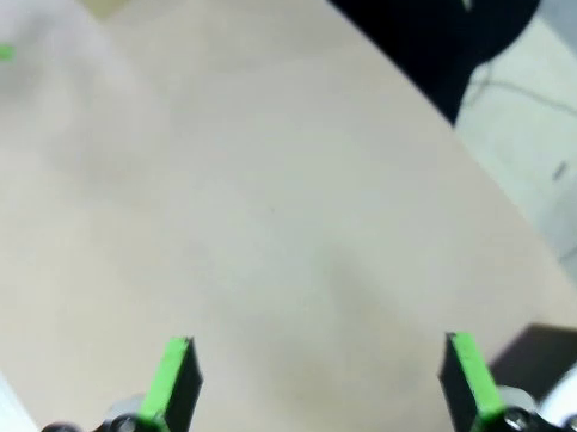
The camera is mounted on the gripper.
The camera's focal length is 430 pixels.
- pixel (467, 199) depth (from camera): 445 mm.
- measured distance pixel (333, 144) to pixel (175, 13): 266 mm.
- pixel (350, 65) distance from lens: 475 mm.
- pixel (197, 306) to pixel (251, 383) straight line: 98 mm.
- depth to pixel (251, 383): 424 mm.
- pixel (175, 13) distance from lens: 499 mm.
